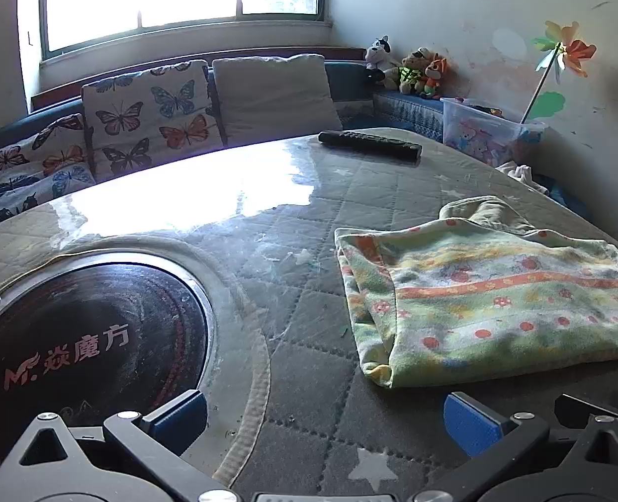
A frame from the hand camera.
the surface at <373, 94> to the quilted table near <304, 363> straight line	83.1 inches
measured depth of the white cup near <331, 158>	Not visible
round black cooktop position in the image	<80, 348>
sensor-to-black remote distance	22.0 inches
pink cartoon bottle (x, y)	Not in the image
folded garment pixel	<498, 297>
